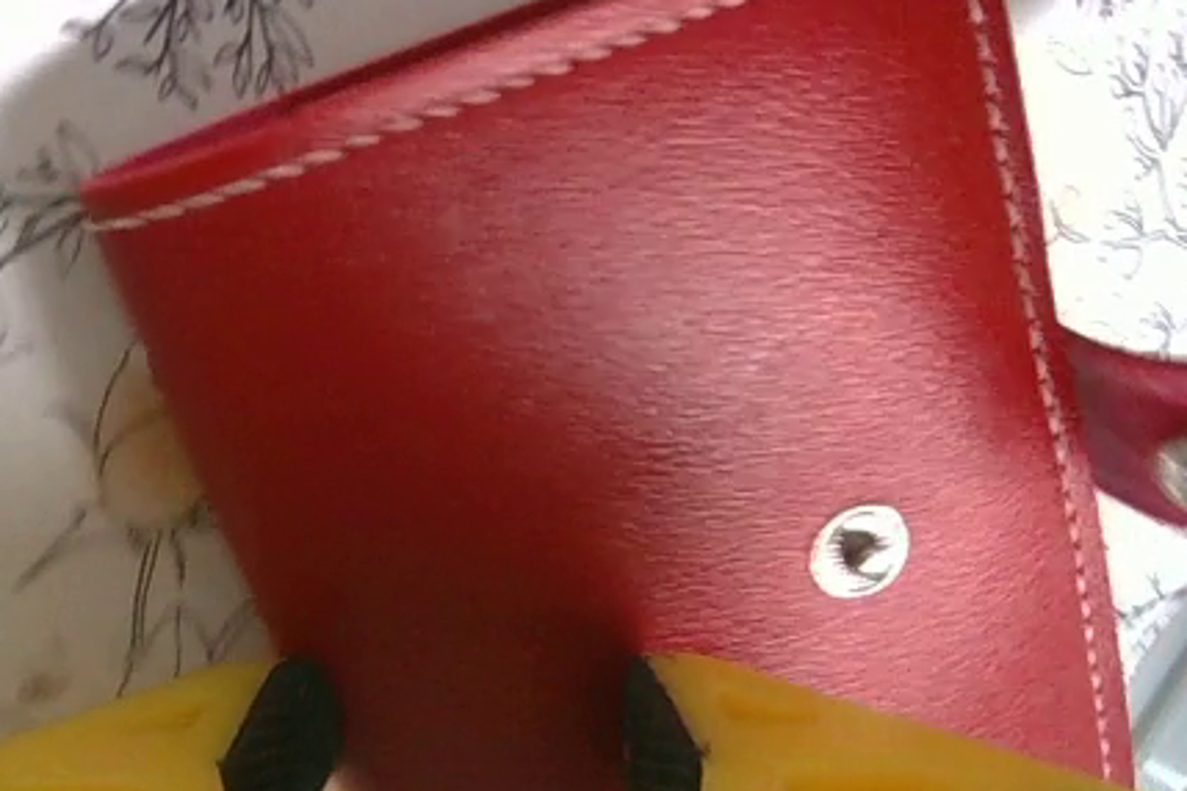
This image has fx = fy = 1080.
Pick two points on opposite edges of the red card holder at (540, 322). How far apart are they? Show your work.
Physical size ≈ 7.3 cm
Edges: (262, 608), (1049, 305)
Size in the image = √((1049 - 262)² + (608 - 305)²) = 843 px
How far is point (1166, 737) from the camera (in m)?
0.207
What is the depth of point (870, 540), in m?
0.095
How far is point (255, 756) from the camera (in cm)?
7.5
